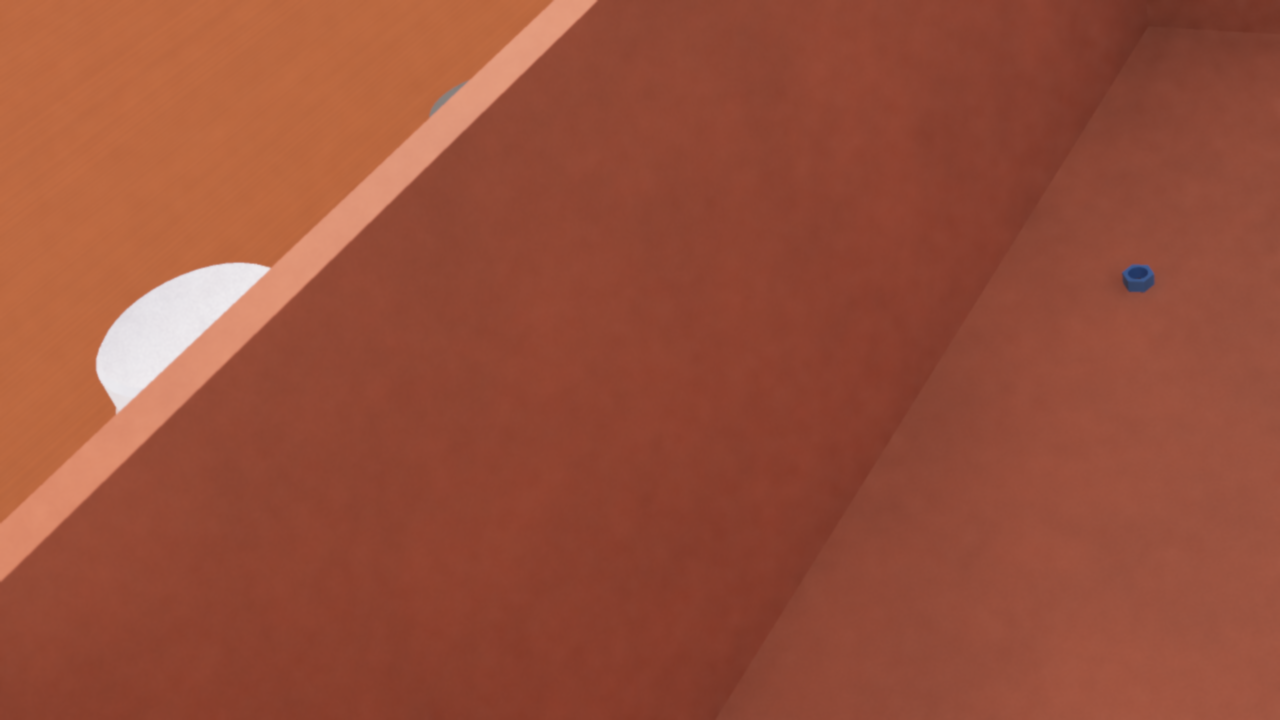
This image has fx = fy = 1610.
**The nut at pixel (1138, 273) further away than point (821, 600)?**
Yep.

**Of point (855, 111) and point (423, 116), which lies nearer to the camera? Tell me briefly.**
That would be point (855, 111).

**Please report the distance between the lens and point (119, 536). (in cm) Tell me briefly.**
It's roughly 27.8 centimeters from the lens.

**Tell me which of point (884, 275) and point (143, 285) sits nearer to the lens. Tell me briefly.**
Closer: point (884, 275)

